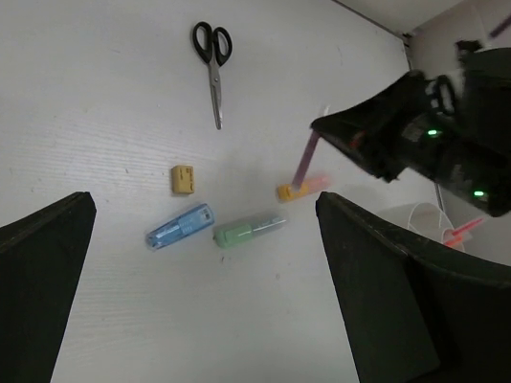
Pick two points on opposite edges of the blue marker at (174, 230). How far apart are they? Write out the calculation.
Actual size ~ 8.4 cm
Opposite edges: (148, 244), (212, 211)
Apparent size = sqrt((212 - 148)**2 + (244 - 211)**2) = 72 px
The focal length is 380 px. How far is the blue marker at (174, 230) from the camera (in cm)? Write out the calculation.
Distance from the camera = focal length * actual size / apparent size = 380 * 8.4 / 72 = 44.3 cm
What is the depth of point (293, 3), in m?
0.681
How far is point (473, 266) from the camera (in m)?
0.075
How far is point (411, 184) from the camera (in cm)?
74.2
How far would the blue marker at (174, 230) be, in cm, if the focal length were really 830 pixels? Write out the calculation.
Distance from the camera = focal length * actual size / apparent size = 830 * 8.4 / 72 = 96.8 cm
